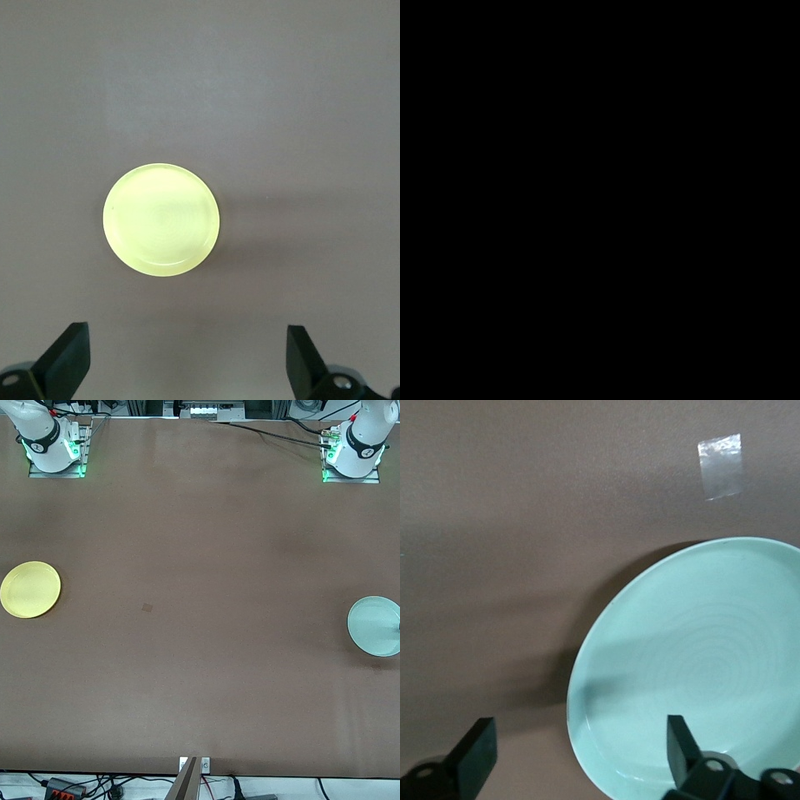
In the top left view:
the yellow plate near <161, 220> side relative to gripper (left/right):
Left
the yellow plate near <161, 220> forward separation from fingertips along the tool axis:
15.2in
